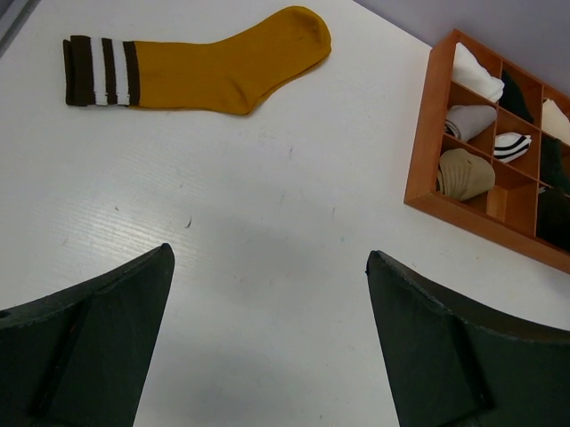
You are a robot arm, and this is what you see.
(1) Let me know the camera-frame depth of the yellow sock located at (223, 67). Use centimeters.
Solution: ~39.8 cm
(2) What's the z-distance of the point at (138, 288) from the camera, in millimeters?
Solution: ~114 mm
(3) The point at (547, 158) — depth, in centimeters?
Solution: ~49.3 cm
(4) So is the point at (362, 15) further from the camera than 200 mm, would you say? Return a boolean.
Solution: True
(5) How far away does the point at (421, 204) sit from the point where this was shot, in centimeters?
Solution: ~43.8 cm
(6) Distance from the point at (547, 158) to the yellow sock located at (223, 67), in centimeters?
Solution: ~46.6 cm
